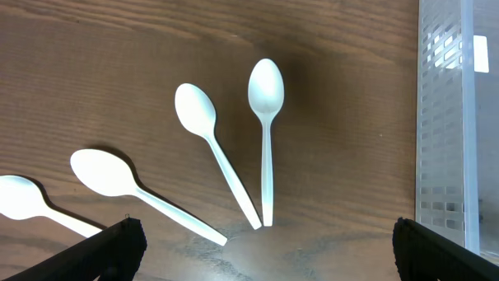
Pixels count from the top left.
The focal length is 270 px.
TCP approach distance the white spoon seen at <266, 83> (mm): 205
